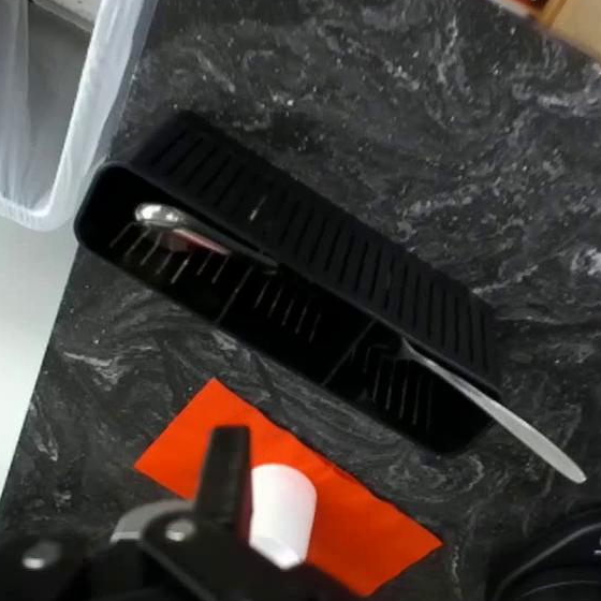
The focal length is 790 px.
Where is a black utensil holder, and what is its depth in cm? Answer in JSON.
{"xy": [350, 295], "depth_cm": 43.7}
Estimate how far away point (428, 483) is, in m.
0.646
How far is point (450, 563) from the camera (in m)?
0.693
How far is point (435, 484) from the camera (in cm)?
64.4
